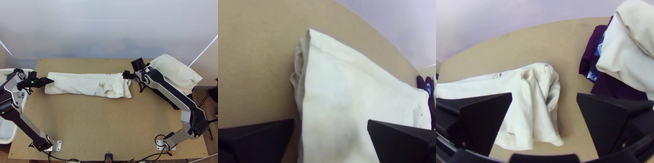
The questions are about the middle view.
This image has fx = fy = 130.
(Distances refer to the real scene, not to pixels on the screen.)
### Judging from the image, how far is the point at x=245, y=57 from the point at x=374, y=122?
They're about 5.3 inches apart.

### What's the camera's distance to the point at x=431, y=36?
Approximately 21.5 inches.

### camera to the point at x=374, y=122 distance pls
Around 3.7 inches.

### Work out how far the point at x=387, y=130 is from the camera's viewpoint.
2.9 inches or so.

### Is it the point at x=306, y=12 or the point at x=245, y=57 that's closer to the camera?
The point at x=245, y=57.

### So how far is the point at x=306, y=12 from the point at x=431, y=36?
About 30.5 inches.

